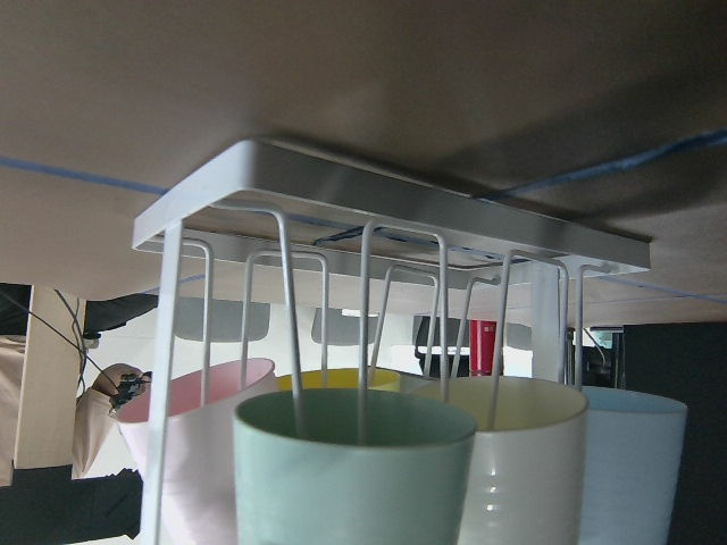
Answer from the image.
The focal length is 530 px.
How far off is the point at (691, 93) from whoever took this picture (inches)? Roughly 4.7in
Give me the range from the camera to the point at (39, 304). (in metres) Roughly 1.052m
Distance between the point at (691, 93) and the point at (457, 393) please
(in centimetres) Roughly 16.3cm
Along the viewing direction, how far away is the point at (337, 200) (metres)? Roughly 0.163m
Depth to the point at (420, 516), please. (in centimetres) Roughly 13.5cm
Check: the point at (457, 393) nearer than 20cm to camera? No
